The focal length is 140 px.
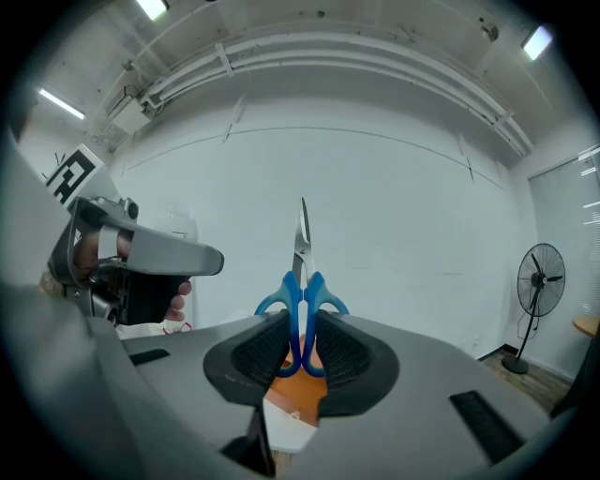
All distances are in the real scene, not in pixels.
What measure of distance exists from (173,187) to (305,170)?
1.259 m

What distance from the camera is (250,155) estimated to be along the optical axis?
100.2 cm

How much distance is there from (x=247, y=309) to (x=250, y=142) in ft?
4.312

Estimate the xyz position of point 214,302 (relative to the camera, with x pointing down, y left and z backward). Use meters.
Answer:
(0.466, 0.648, -0.903)

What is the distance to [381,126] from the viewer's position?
0.946m

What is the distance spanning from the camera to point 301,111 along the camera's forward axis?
1022mm

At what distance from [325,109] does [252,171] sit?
88.9 centimetres

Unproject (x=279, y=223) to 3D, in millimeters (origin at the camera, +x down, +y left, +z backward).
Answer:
(-106, 144, -923)

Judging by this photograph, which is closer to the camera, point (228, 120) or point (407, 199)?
point (407, 199)

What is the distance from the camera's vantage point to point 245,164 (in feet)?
3.267

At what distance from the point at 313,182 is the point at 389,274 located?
2.630 ft

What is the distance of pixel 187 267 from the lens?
10.0cm

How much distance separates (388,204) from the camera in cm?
87.6

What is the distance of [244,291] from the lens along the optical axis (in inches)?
35.21

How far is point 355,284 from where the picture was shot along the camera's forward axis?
84.2cm

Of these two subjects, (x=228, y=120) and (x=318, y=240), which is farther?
(x=228, y=120)

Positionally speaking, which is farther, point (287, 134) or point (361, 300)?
point (287, 134)
